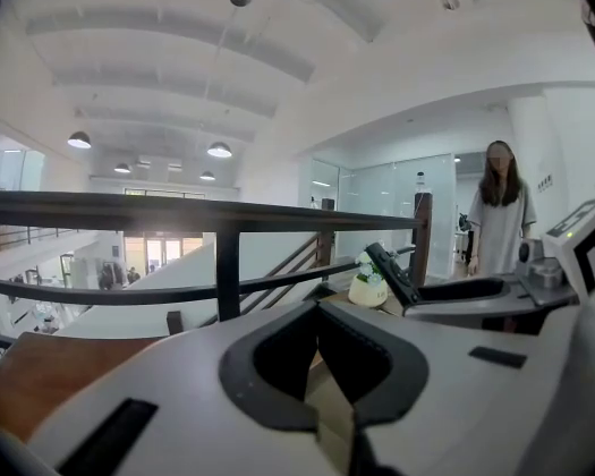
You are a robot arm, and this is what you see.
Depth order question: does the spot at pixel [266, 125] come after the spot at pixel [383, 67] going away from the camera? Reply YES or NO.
YES

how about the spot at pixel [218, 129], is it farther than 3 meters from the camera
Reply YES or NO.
YES

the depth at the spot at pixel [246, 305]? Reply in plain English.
Maybe 1.96 meters.

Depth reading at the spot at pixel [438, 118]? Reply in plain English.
Roughly 2.08 meters.

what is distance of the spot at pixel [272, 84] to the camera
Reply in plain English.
That's 2.64 meters.

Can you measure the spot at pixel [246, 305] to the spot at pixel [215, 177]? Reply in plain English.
~5.13 meters

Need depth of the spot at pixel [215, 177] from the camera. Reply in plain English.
Roughly 5.53 meters from the viewpoint.

